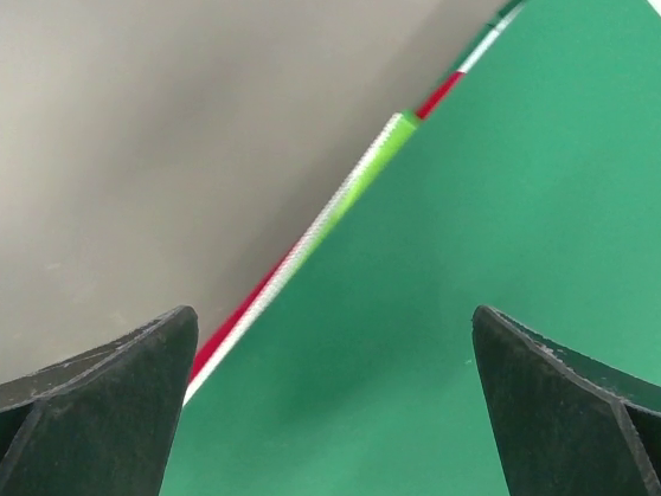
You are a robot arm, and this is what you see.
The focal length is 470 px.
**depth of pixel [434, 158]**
about 17.2 cm

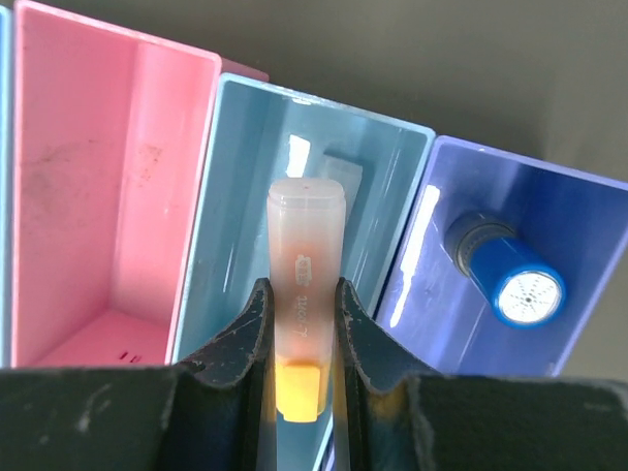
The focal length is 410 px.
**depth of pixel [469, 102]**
about 19.2 cm

